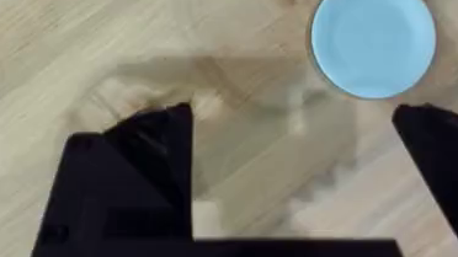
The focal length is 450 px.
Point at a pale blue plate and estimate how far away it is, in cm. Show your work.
Pixel: (372, 28)
Edges: (312, 37), (435, 37)
Span in the image = 435 - 312 = 123 px
Real span ≈ 11.4 cm
Distance = focal length · real span / span in the image = 450 · 11.4 / 123 = 41.7 cm
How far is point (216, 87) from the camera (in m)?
0.421
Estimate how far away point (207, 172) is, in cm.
41.5
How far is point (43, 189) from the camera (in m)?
0.414
